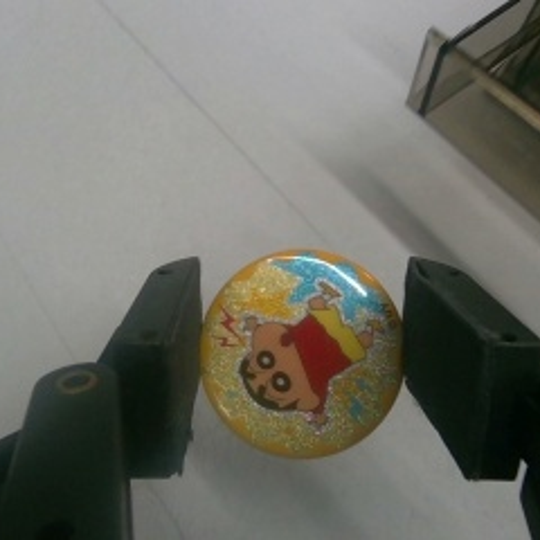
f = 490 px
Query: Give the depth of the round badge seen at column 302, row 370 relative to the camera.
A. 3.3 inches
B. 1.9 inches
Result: A
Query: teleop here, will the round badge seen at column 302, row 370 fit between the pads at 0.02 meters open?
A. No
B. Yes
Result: A
